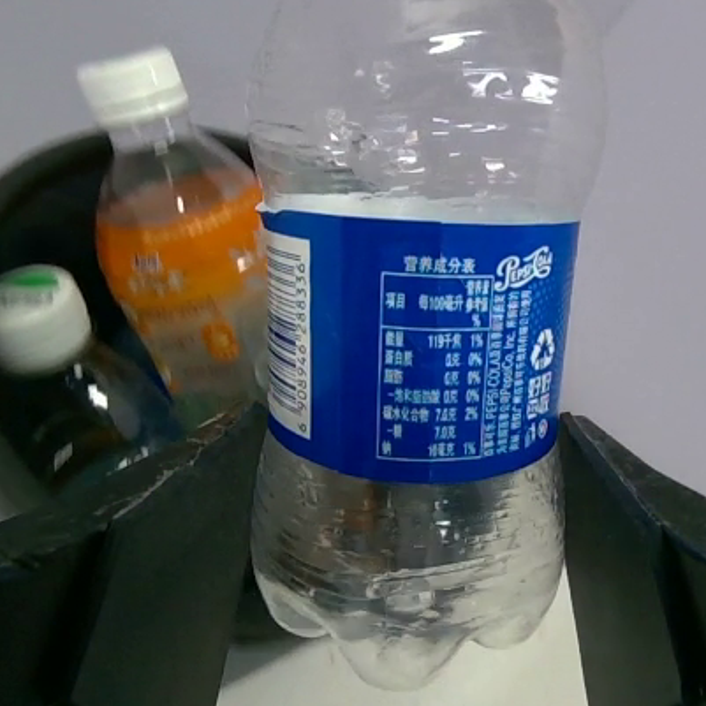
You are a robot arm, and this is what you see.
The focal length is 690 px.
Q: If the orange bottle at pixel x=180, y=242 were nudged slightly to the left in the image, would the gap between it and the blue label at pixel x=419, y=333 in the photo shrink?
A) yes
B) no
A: B)
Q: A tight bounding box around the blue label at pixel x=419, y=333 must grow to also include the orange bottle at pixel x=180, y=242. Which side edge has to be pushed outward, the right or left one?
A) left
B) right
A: A)
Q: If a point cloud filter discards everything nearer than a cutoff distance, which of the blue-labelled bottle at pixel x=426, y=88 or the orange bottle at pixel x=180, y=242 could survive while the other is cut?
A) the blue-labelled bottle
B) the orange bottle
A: B)
